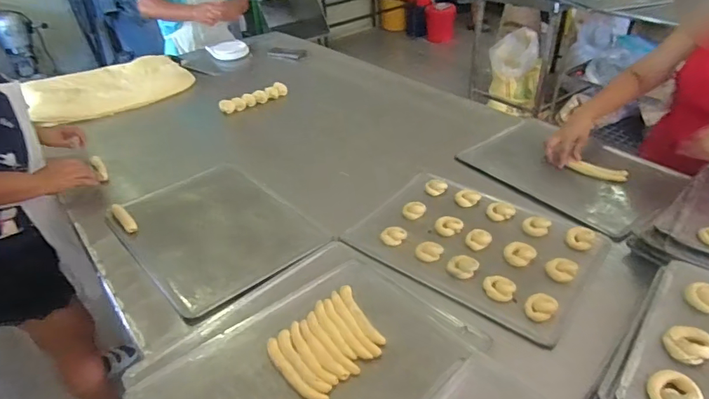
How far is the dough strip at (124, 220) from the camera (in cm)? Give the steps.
Edges: (112, 204), (135, 232)
Physical size: about 8.3 cm
Size in pixels = sqrt((135 - 112)^2 + (232 - 204)^2) = 36 px
Focal length: about 460 px
Depth = focal length * physical size / size in pixels = 460 * 8.3 / 36 = 106.1 cm
